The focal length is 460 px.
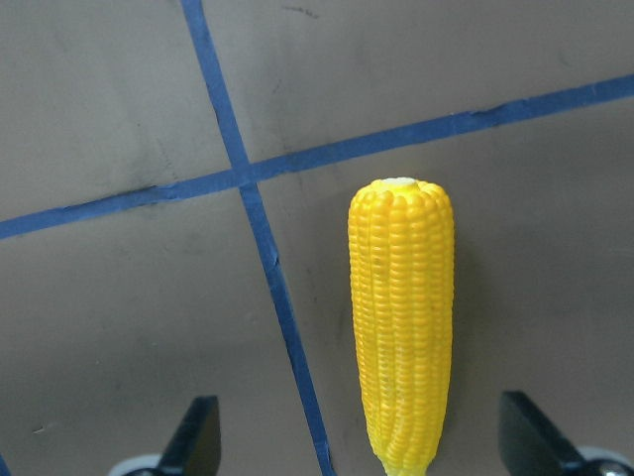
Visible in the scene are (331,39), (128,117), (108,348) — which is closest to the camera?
(331,39)

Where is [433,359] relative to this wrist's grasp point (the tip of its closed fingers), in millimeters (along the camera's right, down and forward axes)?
(42, 0, 59)

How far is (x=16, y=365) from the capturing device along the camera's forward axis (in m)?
0.303

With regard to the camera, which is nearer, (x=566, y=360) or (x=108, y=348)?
(x=566, y=360)

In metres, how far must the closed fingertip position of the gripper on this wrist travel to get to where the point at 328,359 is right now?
0.116

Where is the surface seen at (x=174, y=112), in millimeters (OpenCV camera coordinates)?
(-78, -66, 244)

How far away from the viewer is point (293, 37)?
0.226m

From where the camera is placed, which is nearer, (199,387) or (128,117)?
(128,117)

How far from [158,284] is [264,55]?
14.5cm

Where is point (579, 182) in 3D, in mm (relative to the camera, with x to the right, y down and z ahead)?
(129, -27, 230)

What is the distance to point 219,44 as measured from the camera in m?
0.231

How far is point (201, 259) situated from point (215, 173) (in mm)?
52

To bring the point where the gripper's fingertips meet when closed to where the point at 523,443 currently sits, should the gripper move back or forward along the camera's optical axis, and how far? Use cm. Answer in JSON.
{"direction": "back", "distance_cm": 3.3}

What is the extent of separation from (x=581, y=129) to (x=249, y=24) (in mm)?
171

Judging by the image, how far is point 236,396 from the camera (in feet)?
0.951

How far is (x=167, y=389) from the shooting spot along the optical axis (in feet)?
0.966

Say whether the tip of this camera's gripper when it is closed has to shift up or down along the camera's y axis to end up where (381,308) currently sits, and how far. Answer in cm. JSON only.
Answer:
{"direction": "up", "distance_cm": 2.5}

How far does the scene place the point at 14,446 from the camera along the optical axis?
0.324 meters

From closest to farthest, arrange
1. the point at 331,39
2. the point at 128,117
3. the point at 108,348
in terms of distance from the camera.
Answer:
the point at 331,39, the point at 128,117, the point at 108,348

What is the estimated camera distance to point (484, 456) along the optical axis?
28.2cm

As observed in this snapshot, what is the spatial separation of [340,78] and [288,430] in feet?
0.704

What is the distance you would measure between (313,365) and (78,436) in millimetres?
177

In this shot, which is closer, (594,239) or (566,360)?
(594,239)

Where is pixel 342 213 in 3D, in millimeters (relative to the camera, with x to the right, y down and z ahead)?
(11, -13, 249)

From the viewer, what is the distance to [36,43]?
24.1 centimetres

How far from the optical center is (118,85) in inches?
9.57

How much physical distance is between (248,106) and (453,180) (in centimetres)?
11.3
